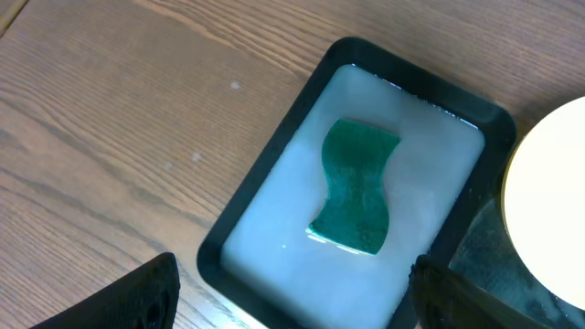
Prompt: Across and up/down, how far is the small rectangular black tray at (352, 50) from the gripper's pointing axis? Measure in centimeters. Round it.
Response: 6 centimetres to the right, 4 centimetres up

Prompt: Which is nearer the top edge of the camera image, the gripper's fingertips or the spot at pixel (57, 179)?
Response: the spot at pixel (57, 179)

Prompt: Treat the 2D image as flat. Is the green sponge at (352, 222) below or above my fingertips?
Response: above

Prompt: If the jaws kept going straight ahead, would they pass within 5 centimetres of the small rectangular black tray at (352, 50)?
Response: no

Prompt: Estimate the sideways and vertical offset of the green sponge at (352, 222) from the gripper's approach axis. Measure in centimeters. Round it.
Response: 5 centimetres to the right, 9 centimetres down

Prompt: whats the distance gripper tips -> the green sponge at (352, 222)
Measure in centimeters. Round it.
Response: 18 centimetres

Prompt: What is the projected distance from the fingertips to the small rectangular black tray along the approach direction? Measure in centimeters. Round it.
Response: 25 centimetres

